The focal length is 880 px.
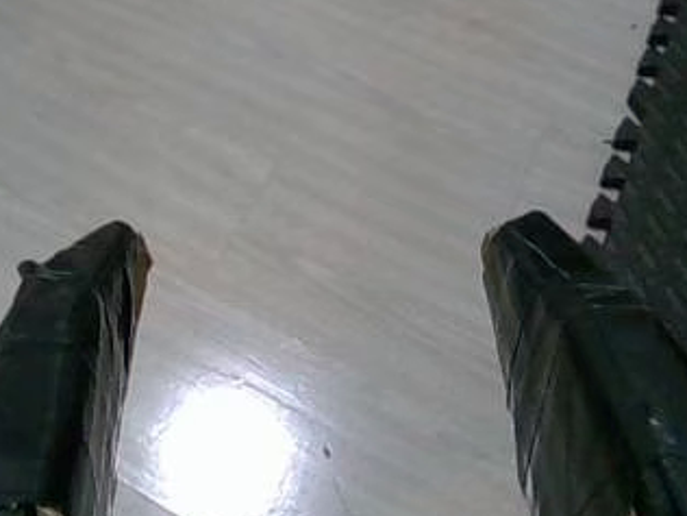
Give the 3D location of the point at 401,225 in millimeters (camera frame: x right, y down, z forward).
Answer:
(55, -33, 882)

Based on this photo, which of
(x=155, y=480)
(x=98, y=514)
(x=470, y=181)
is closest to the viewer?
(x=98, y=514)

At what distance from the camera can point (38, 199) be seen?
2.723 feet

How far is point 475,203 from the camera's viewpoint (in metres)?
0.90

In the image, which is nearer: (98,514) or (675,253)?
(98,514)

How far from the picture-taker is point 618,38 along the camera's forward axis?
1.03 meters

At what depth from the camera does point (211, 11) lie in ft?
3.17

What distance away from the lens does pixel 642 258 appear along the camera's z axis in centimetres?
89.3

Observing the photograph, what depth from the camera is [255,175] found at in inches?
34.76

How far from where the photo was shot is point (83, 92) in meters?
0.89

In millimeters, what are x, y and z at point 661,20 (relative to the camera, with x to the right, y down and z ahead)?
(365, -275, 1044)

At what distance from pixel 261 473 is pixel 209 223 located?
0.800 feet

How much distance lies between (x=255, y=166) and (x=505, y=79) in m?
0.30

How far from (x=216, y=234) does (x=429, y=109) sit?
27.2 centimetres

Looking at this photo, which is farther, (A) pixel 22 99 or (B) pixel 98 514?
(A) pixel 22 99

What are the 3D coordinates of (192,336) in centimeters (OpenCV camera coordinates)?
(-13.5, 6.9, 79.0)

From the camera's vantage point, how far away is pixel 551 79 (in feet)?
3.24

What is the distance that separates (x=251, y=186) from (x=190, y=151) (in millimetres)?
73

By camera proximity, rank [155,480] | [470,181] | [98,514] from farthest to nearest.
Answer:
[470,181], [155,480], [98,514]

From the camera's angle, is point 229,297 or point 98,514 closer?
point 98,514

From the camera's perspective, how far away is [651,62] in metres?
1.01

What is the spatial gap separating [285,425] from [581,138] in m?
0.45

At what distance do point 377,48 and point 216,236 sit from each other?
0.29 metres
